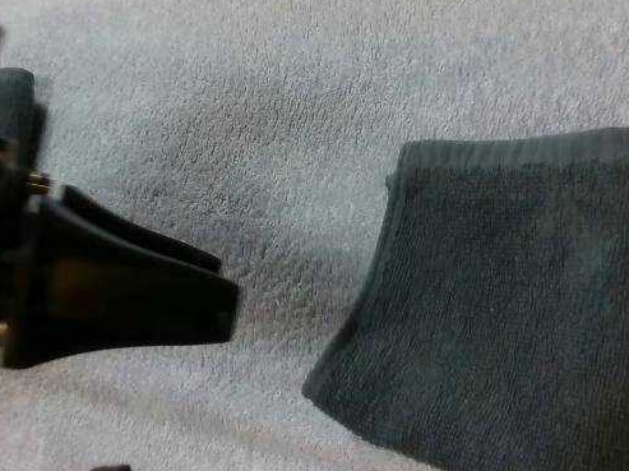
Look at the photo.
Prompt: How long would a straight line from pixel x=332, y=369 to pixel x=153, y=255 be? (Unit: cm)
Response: 12.9

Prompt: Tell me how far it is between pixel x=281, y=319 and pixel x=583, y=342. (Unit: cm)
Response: 15.7

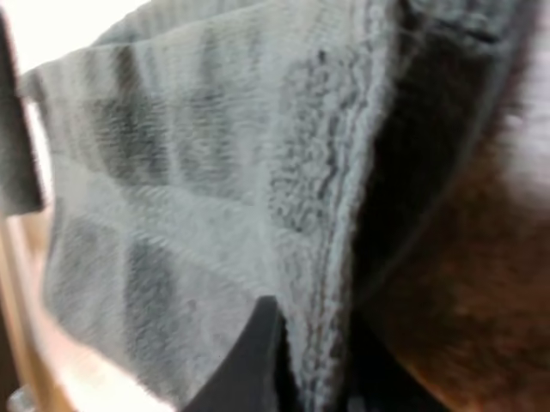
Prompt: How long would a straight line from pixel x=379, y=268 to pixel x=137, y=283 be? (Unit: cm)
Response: 10.8

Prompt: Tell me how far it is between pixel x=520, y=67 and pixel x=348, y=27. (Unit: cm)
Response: 3.0

